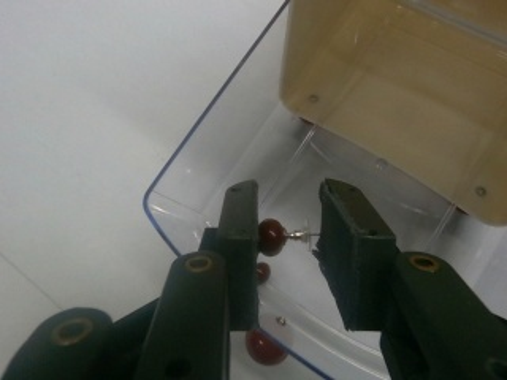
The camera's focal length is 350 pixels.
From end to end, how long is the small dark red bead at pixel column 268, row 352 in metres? Judging from the image, the small dark red bead at pixel column 268, row 352 is about 0.015 m long.
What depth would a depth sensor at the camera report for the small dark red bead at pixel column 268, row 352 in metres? The small dark red bead at pixel column 268, row 352 appears at a camera distance of 0.122 m.
